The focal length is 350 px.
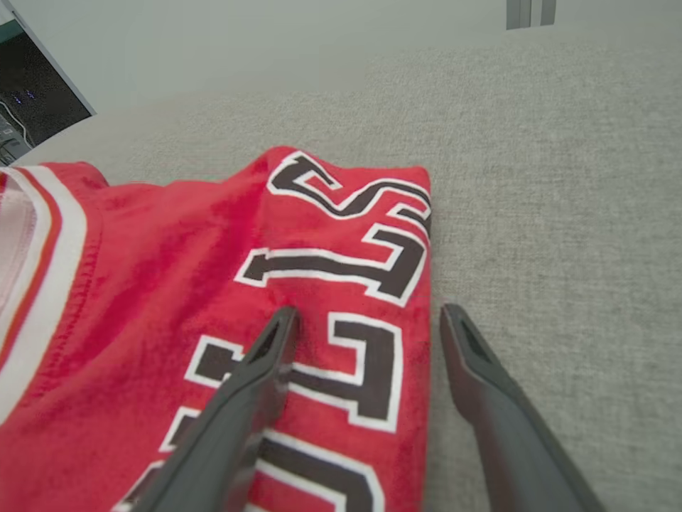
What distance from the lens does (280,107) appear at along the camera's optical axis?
0.880 ft

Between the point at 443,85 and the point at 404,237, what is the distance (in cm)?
15.0

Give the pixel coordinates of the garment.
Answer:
[194, 284]

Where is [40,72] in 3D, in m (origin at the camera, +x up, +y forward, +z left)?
(0.708, 1.444, 1.166)

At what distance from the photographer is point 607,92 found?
0.531 feet

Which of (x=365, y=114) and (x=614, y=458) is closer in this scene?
(x=614, y=458)

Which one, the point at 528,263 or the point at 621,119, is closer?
the point at 528,263

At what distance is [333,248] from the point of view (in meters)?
0.10

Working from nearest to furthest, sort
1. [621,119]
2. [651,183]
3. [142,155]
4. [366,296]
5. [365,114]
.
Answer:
[366,296]
[651,183]
[621,119]
[365,114]
[142,155]

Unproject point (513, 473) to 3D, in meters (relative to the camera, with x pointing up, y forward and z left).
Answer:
(-0.038, 0.057, -0.030)

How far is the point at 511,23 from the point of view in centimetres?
51.9

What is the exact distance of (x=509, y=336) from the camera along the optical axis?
98 millimetres

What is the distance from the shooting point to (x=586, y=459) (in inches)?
2.93

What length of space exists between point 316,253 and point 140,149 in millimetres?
265

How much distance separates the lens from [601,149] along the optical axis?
0.447 feet

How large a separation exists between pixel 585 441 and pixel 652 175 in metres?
0.10

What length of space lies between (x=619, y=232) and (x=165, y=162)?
269 millimetres

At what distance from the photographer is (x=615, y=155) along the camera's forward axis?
132 millimetres
